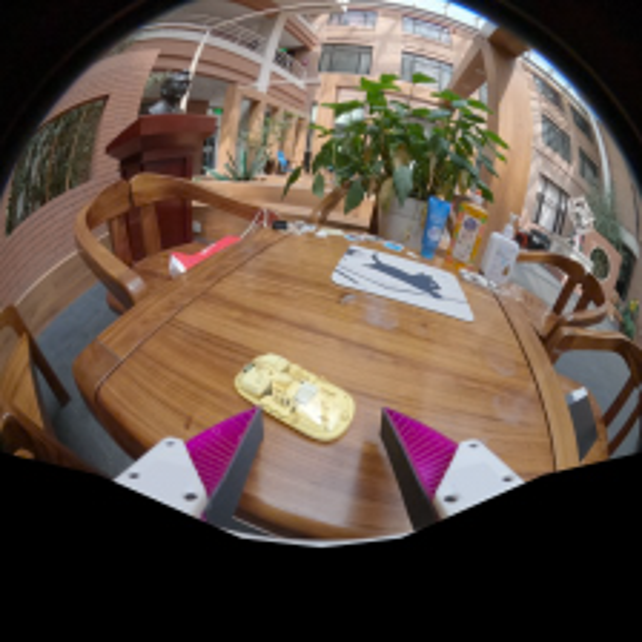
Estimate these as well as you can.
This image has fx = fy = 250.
the depth at point [514, 199] (centimetres)? Format: JSON
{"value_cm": 114}
Give the depth of point [276, 276] relative to the camera. Use centimetres. Format: JSON
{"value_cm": 40}
Quick one: depth of point [368, 250] (centimetres)? Format: JSON
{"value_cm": 56}
Distance from point [167, 196] to point [514, 199] (centimetres)? Format: JSON
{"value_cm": 201}
Measure the straight-line distance from point [419, 482] to point [445, 161]. Use centimetres. Format: JSON
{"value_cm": 106}
So how far away from us is point [445, 161] in this picture (centimetres)? Format: JSON
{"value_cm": 75}
